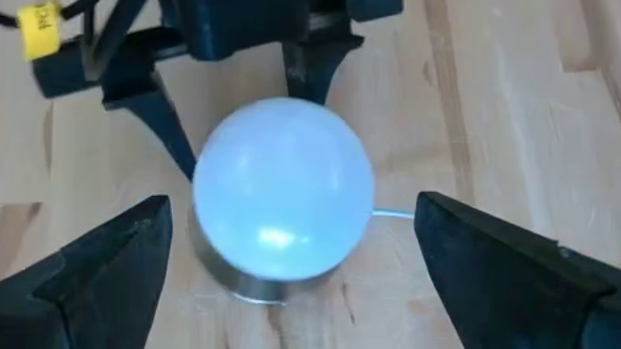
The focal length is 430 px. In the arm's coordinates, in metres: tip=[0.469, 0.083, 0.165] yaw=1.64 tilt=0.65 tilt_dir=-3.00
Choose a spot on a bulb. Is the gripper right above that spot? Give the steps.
Bulb: at (283, 187)
Where the gripper would land: (298, 230)
Offset right in the image: about -0.004 m
Offset up in the image: about 0.012 m
Image right, in the arm's axes = (cos(yaw), sin(yaw)) = (cos(1.64), sin(1.64)) = (-0.069, 0.998)
Image up, in the arm's axes = (-sin(yaw), cos(yaw)) = (-0.998, -0.069)
Move = offset right * image right + offset up * image up = -0.004 * (-0.069, 0.998) + 0.012 * (-0.998, -0.069) = (-0.012, -0.005) m
Goal = tip + move = (0.469, 0.083) + (-0.012, -0.005) = (0.457, 0.078) m
Length of the move = sqrt((-0.012)^2 + (-0.005)^2) = 0.013 m
Lined up (within 0.02 m)? 0.013 < 0.02, so yes
